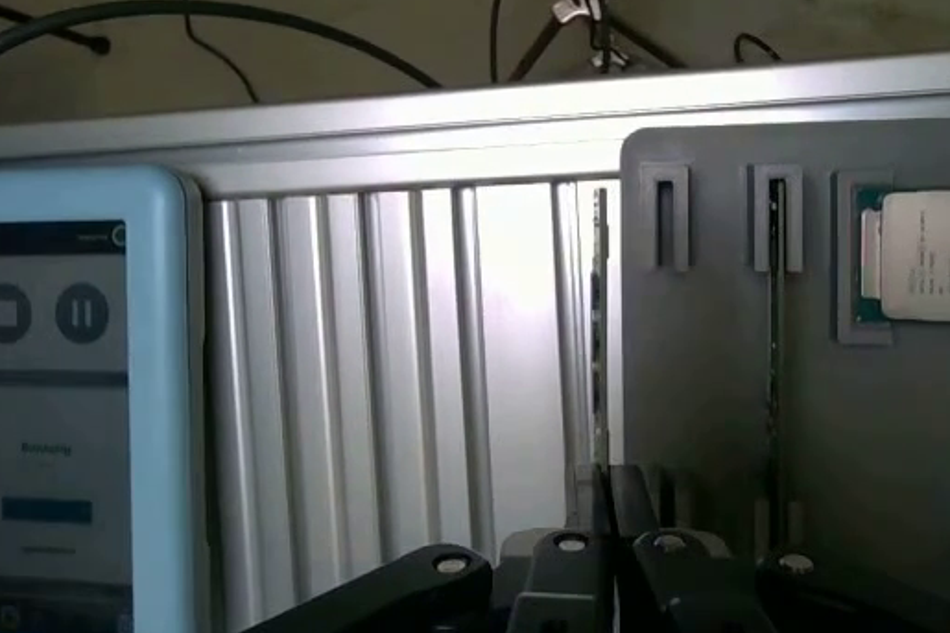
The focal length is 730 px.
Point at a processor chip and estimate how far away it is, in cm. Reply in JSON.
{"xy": [939, 251], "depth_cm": 23.7}
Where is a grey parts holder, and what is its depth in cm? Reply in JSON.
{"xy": [880, 410], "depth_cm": 25.4}
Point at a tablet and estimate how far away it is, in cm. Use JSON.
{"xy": [59, 410], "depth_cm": 28.5}
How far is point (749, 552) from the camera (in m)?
0.26
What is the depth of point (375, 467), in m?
0.29
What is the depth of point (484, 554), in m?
0.29
